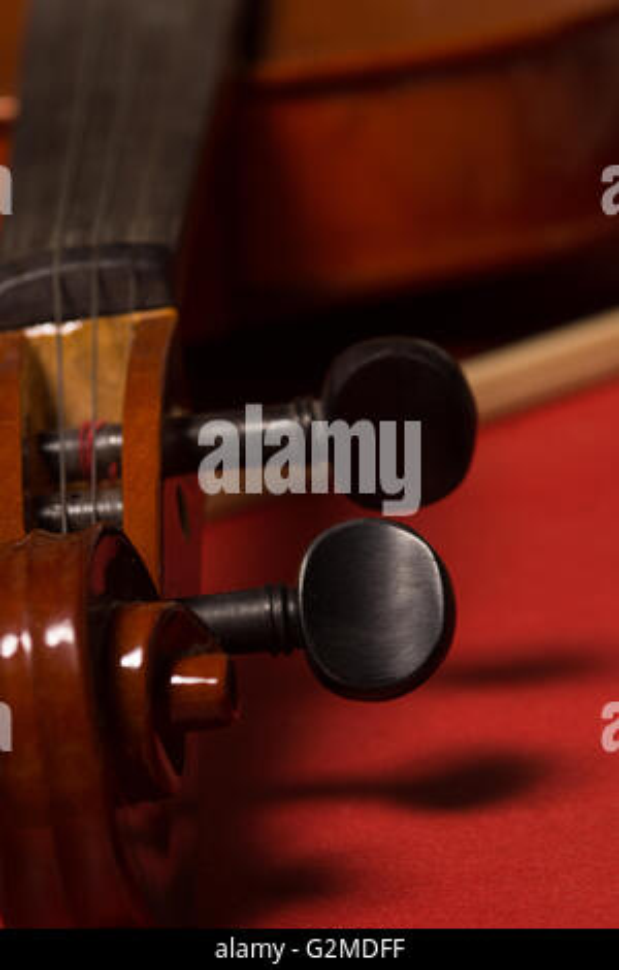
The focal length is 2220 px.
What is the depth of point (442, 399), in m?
0.269
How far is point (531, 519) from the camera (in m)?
0.349
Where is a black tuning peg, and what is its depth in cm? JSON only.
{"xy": [341, 399], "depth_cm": 26.7}
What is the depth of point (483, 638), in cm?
31.1
